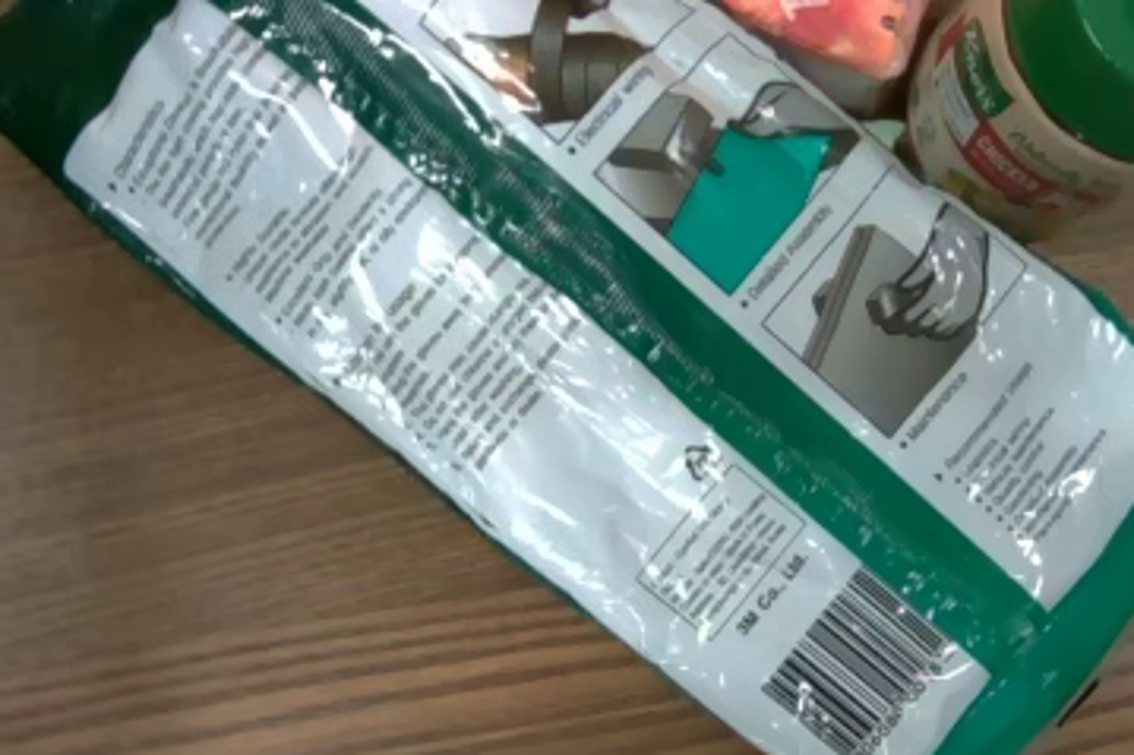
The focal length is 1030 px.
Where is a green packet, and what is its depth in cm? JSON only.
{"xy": [822, 443], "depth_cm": 22.4}
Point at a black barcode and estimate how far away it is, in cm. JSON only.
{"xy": [857, 668], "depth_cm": 23.1}
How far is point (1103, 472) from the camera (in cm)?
23.7
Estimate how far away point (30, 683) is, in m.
0.238
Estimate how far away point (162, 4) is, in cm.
21.7
